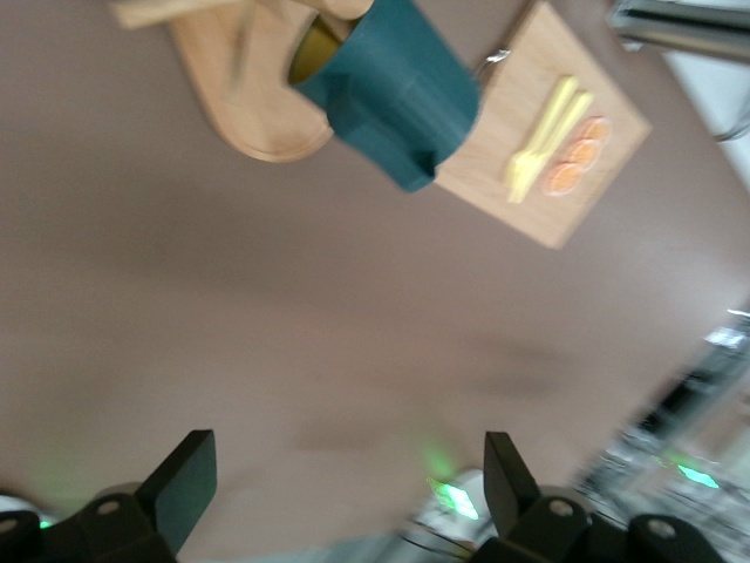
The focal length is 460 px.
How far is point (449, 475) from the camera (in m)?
1.179
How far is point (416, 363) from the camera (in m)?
0.830
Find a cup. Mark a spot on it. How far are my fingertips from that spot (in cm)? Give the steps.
Where the fingertips would meet: at (350, 458), depth ≈ 16.4 cm
Cup: at (399, 101), depth ≈ 24.3 cm
Ahead = object depth - fingertip depth = 24.3 - 16.4 = 7.9 cm
Right of the fingertips ≈ 2.1 cm
Down from the fingertips ≈ -16.1 cm
Total distance = √(ahead² + right² + down²) = √(7.9² + 2.1² + (-16.1)²) = 18.1 cm
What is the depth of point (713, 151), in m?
0.874
